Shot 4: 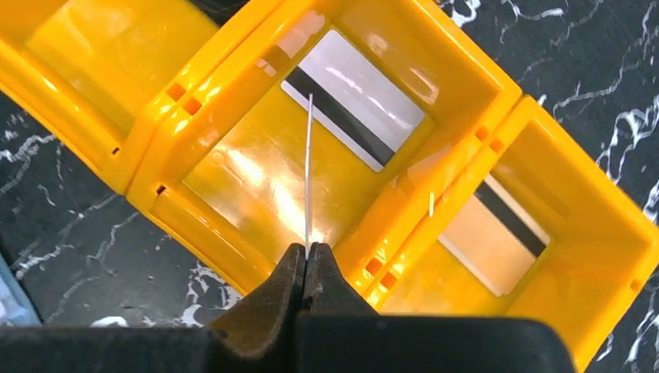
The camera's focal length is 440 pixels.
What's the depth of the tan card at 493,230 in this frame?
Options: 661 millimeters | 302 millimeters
302 millimeters
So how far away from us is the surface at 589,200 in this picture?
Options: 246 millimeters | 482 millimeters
246 millimeters
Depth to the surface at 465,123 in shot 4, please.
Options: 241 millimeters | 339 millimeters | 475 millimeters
241 millimeters
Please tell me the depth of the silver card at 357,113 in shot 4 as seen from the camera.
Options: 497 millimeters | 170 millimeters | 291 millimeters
291 millimeters
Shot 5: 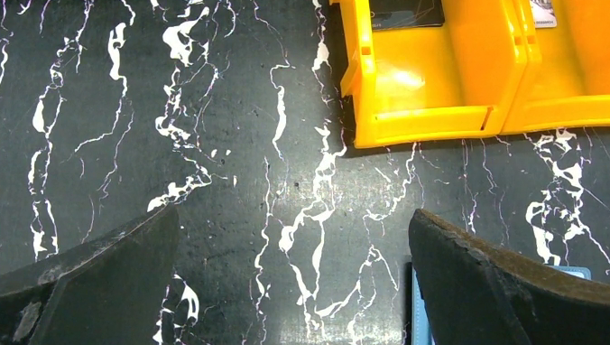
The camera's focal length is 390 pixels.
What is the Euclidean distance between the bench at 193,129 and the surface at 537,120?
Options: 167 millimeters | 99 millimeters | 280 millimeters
280 millimeters
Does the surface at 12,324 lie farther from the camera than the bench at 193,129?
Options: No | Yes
No
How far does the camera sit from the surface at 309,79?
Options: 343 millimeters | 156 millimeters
343 millimeters
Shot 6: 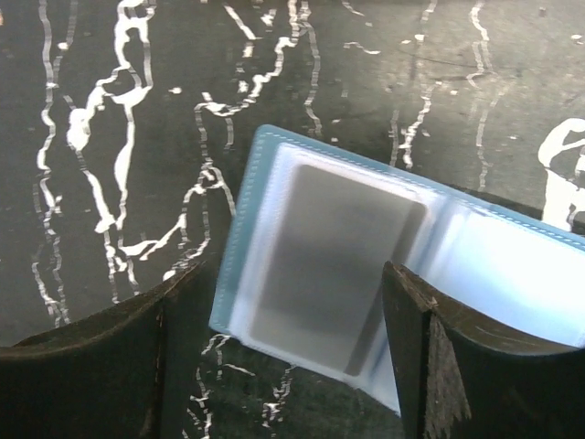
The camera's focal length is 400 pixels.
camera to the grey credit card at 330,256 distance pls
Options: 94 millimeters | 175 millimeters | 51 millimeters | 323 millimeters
175 millimeters
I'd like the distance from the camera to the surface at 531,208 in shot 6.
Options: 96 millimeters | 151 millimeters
151 millimeters
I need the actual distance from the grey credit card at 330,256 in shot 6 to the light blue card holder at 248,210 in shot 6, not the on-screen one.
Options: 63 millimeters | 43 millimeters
43 millimeters
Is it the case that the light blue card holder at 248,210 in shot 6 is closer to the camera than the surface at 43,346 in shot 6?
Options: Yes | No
No
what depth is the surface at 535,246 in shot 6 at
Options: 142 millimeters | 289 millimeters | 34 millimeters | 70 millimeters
142 millimeters
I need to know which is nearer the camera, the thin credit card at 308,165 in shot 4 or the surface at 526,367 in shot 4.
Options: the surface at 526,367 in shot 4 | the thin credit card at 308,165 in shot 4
the surface at 526,367 in shot 4
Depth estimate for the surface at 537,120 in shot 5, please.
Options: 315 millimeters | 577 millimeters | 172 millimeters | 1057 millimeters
315 millimeters
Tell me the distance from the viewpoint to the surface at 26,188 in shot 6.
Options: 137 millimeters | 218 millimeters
218 millimeters
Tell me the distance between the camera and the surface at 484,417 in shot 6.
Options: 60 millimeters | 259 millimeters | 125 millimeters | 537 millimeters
60 millimeters
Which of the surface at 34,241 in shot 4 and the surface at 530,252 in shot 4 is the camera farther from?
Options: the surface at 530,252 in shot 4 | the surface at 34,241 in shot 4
the surface at 530,252 in shot 4
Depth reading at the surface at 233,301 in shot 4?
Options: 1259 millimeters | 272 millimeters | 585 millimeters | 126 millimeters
272 millimeters
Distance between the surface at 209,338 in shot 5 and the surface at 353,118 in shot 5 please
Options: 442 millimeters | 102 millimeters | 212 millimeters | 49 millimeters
212 millimeters
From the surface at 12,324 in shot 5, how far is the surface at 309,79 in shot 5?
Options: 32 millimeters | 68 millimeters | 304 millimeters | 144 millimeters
304 millimeters
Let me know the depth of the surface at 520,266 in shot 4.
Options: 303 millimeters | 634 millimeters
303 millimeters
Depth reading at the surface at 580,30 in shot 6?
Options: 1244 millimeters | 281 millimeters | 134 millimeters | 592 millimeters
134 millimeters
